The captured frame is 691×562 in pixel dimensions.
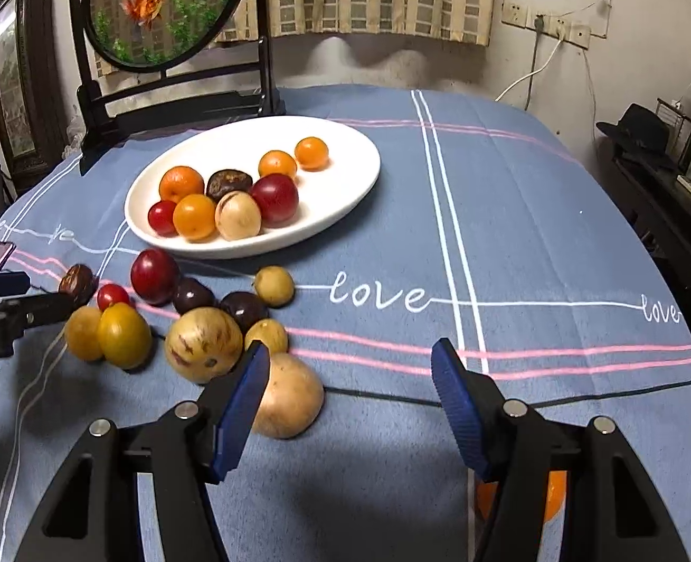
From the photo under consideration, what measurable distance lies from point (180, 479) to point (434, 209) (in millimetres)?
267

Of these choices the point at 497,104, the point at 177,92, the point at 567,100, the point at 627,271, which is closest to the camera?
the point at 627,271

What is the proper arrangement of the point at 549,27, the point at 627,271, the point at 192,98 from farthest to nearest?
the point at 549,27 > the point at 192,98 > the point at 627,271

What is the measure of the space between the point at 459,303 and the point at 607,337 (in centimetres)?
11.5

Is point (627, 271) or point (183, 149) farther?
point (183, 149)

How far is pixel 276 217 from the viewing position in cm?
24.8

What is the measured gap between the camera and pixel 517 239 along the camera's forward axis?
240 millimetres

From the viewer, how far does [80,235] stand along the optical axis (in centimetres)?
27.4

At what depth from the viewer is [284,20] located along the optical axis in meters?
0.696

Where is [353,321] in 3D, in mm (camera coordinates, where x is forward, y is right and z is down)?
(201, 5, 25)

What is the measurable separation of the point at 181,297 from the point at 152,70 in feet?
1.353

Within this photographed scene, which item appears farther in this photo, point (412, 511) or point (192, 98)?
point (192, 98)

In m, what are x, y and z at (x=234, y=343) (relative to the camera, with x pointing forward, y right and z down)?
(0.166, -0.060, 0.034)

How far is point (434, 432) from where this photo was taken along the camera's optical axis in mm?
152

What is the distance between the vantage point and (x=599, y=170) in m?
0.958

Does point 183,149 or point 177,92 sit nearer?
point 183,149

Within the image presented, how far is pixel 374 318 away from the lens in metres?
0.202

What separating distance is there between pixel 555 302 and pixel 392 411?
13.8cm

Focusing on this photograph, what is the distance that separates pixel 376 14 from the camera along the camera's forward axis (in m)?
0.685

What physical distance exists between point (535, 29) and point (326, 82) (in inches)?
28.99

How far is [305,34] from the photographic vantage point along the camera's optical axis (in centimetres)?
81.2

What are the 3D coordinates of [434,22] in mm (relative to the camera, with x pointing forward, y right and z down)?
(632, 234, -679)

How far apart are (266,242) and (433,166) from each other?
0.662 ft
